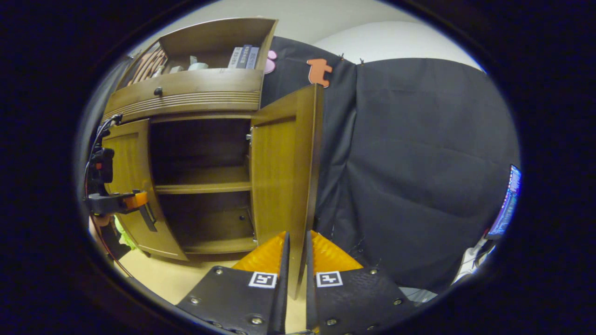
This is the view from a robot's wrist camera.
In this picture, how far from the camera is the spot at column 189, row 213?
52.7 centimetres

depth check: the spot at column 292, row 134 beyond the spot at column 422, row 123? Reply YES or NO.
NO

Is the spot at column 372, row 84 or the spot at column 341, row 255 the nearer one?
The spot at column 341, row 255

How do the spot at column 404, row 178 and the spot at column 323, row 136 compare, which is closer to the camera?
The spot at column 404, row 178

